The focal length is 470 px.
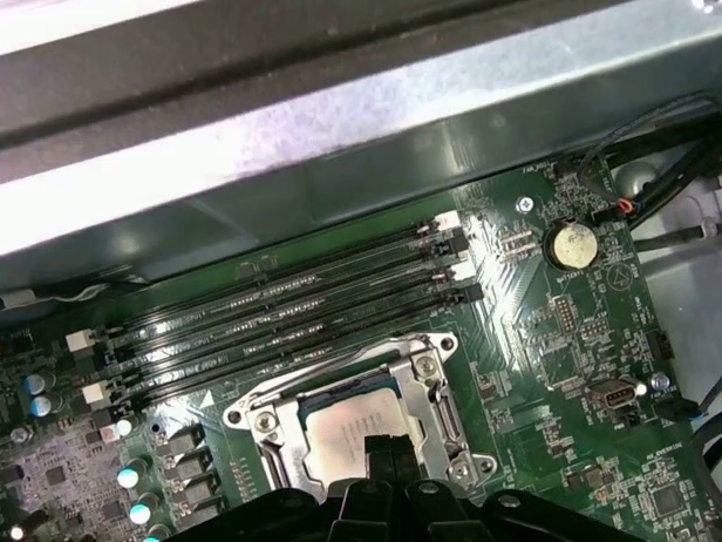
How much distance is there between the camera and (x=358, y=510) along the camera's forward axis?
9.8 centimetres

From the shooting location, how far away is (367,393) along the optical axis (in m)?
0.189

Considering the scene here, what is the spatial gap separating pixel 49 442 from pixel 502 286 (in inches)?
7.80

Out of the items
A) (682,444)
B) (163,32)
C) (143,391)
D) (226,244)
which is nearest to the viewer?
(163,32)

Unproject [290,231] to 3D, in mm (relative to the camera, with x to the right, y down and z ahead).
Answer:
(-27, -15, 181)

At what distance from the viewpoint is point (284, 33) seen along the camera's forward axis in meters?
0.047

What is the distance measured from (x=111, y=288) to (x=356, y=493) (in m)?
0.129

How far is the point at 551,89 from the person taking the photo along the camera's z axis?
0.052 m

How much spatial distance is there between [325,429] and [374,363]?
33 mm

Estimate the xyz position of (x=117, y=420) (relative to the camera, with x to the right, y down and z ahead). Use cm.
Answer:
(-9.2, 5.7, 17.5)

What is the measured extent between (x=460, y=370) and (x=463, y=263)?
0.158 ft

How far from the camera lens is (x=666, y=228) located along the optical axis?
8.95 inches

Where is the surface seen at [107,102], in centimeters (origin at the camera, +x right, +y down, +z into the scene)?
(-2.5, -1.7, 4.5)

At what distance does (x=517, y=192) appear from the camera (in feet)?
0.670

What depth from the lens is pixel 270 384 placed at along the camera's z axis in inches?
7.56

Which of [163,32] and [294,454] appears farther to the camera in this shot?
[294,454]

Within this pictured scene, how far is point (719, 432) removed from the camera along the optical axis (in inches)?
7.09

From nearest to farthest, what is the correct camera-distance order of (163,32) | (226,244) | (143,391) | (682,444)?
(163,32) < (226,244) < (143,391) < (682,444)

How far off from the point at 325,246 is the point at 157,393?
9.1cm

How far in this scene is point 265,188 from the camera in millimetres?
102

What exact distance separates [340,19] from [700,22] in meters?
0.041

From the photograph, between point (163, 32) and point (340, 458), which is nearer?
point (163, 32)

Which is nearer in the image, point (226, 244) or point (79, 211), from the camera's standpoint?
point (79, 211)
